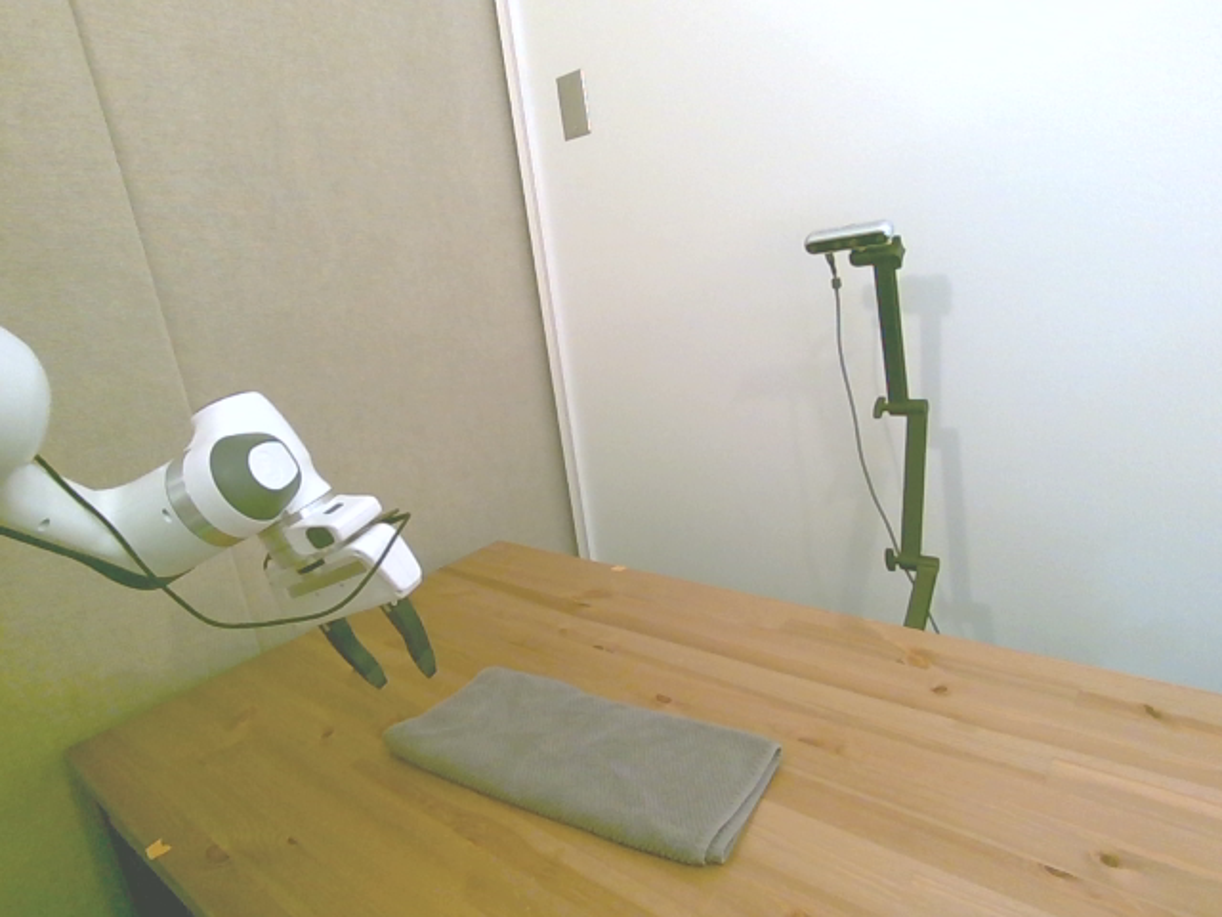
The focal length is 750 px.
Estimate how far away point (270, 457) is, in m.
0.702
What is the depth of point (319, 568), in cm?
79.5
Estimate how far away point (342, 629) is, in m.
0.846
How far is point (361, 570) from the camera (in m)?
0.768
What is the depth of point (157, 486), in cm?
66.7
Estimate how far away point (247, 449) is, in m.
0.677
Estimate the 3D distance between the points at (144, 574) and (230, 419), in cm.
15.8
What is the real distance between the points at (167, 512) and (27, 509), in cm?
10.1
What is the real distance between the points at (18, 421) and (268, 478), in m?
0.219
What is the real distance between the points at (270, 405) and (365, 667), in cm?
31.0
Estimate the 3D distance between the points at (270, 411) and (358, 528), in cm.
15.2
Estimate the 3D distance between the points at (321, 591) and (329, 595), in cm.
1.0
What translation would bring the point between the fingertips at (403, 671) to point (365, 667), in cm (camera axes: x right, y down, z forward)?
-4.6, -0.2, 1.0
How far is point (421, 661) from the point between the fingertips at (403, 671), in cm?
5.1
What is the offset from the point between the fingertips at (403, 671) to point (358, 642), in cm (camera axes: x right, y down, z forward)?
-5.5, -2.9, 1.2
